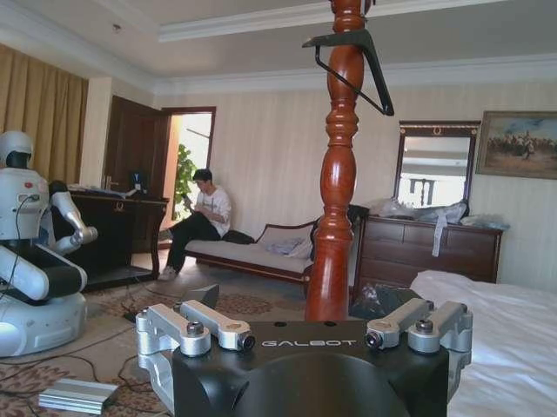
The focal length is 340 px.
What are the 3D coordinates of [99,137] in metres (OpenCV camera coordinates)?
(-2.267, -0.954, 4.285)

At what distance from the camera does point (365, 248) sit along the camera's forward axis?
3.265 meters

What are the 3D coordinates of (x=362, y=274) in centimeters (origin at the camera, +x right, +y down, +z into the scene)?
(78.2, 57.7, 326.2)

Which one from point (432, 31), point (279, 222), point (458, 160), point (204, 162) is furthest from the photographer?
point (204, 162)

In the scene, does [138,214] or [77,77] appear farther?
[77,77]

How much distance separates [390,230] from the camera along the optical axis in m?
3.171

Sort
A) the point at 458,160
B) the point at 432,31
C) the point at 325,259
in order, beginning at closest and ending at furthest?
the point at 325,259 → the point at 432,31 → the point at 458,160

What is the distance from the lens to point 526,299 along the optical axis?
4.287ft

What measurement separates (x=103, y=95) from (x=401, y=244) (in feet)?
12.948

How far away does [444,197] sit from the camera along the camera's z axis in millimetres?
3385

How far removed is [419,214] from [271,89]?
92.37 inches

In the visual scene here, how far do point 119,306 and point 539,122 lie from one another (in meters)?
3.925

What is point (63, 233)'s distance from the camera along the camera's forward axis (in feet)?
8.526

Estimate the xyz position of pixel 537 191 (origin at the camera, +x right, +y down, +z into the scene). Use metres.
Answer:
(2.362, -0.202, 3.127)

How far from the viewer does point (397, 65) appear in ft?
11.881

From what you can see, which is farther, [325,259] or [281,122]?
[281,122]

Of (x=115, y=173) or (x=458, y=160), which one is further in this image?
(x=115, y=173)

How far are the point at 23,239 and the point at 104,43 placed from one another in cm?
290.4

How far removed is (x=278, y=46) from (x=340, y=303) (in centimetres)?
333.6

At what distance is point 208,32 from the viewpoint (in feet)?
11.080

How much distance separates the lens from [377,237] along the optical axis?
3.221 metres

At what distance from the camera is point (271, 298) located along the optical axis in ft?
10.547

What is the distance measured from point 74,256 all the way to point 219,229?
1.541 metres
